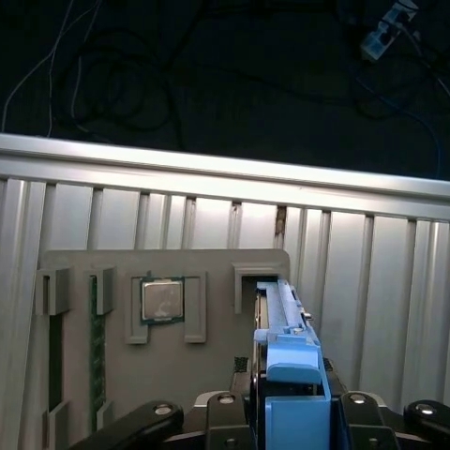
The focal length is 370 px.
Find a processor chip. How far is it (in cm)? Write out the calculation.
Position in the image: (161, 294)
Edges: (162, 279), (162, 322)
Size in pixels = 322 − 279 = 43 px
True size ≈ 3.6 cm
Depth = focal length × true size ÷ size in pixels = 370 × 3.6 ÷ 43 = 31.0 cm
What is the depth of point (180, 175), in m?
0.325
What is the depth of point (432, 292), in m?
0.338
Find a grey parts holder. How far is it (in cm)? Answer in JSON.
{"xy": [155, 360], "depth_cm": 31.0}
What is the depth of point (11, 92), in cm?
113.6
